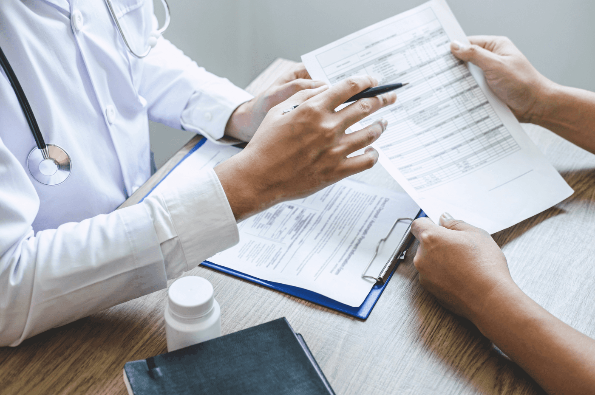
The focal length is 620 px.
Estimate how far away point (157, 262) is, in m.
0.61
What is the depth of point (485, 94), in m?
0.81
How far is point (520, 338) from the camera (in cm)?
57.8
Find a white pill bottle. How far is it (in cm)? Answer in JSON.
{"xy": [191, 313], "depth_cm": 53.5}
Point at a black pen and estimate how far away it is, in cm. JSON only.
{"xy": [365, 93], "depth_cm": 68.4}
